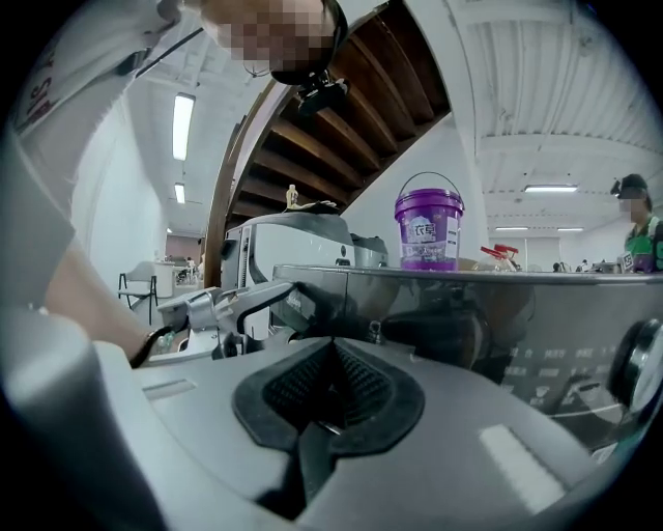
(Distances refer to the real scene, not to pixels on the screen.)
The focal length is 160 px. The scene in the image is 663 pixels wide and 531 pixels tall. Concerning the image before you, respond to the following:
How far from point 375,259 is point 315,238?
0.76 m

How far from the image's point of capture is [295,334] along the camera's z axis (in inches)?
8.34

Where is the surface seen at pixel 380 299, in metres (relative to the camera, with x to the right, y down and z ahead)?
(0.040, 0.033, 0.129)

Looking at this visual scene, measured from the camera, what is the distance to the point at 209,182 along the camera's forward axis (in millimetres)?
2647

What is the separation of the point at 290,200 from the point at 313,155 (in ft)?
2.14

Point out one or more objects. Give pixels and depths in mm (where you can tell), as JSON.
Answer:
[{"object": "person", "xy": [638, 225]}, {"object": "purple bucket", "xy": [427, 228], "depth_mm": 289}]

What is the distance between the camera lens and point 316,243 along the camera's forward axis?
56.9 centimetres

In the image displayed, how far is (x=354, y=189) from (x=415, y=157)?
2.563ft

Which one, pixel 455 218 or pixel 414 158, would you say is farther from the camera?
pixel 414 158

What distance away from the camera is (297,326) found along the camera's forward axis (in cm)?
21.1

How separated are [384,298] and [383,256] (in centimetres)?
123.8

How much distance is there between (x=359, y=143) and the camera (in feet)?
4.11

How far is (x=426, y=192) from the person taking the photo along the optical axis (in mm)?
285

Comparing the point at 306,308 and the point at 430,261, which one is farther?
the point at 430,261

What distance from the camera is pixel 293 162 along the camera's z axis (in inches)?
49.26

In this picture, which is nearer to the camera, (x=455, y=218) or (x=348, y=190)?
(x=455, y=218)

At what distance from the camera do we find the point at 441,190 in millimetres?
272

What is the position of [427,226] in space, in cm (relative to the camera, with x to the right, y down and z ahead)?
(19.0, -6.9, 28.9)
